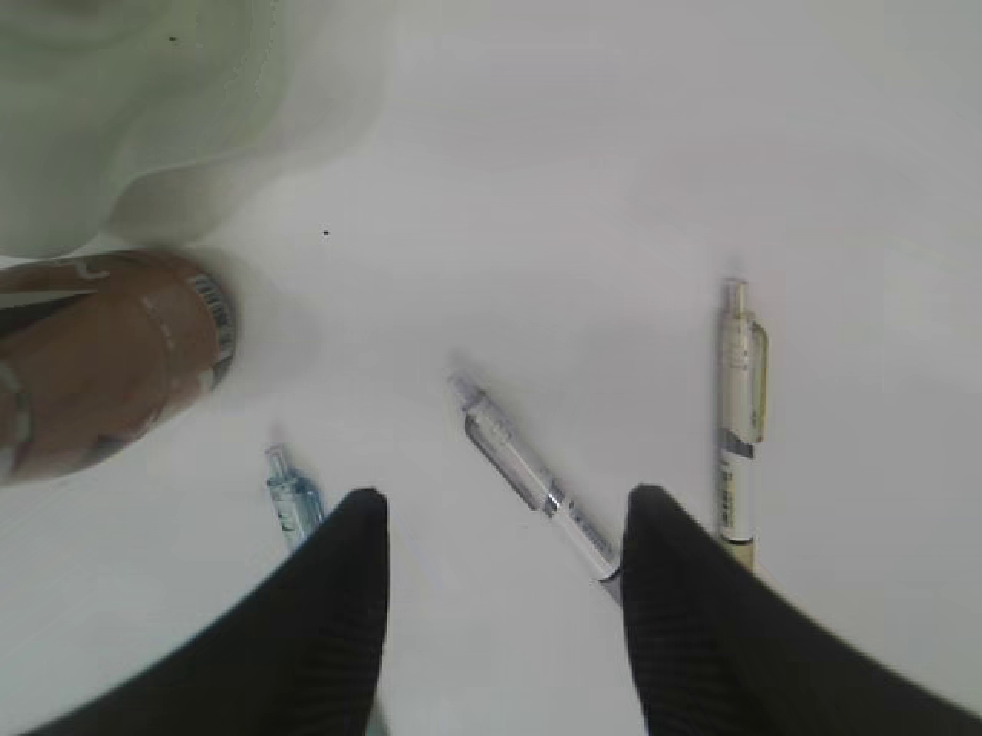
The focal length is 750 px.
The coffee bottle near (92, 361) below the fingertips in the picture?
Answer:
No.
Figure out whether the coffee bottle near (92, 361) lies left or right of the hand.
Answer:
Left, as far as I can tell.
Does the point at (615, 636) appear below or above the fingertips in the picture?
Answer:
The point at (615, 636) appears below the fingertips in the picture.
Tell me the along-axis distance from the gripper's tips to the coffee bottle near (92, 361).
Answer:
2.9 in from the fingertips.
